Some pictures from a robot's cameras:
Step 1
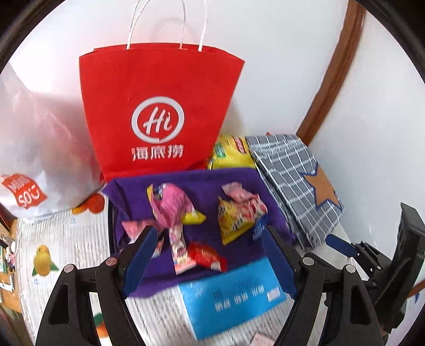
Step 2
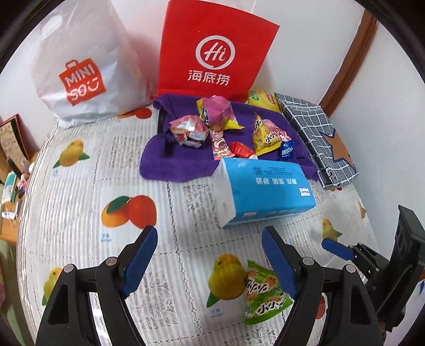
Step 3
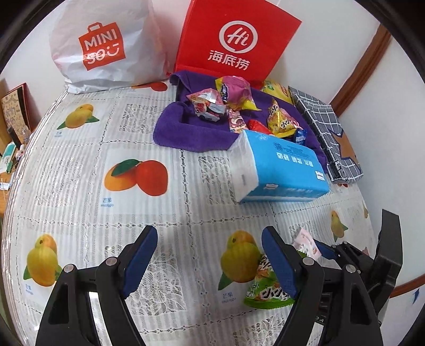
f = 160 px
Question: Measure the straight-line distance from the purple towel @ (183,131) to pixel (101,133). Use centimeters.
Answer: 13.1 centimetres

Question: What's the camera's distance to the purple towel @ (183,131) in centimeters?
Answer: 20.7 centimetres

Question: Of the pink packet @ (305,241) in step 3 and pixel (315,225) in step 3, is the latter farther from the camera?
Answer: Yes

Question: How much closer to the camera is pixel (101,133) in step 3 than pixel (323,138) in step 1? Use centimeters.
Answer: 31.8 centimetres

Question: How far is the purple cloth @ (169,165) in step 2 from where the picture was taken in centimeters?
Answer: 22.5 centimetres

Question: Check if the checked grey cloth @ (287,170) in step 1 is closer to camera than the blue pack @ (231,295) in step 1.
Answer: No

